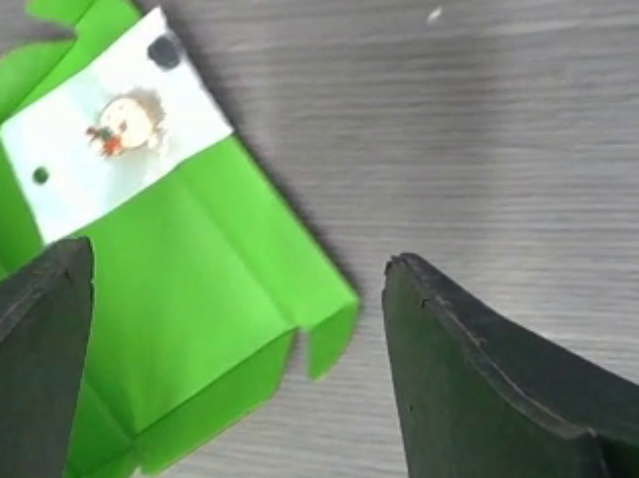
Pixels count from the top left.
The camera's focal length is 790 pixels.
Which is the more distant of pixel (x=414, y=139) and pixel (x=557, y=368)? pixel (x=414, y=139)
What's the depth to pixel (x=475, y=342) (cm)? around 10.0 centimetres
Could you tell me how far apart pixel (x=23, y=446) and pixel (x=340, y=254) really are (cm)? around 14.3 centimetres
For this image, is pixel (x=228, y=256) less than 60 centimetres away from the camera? yes
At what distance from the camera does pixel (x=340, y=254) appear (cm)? around 23.9 centimetres
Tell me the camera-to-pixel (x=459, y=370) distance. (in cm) around 10.1 centimetres
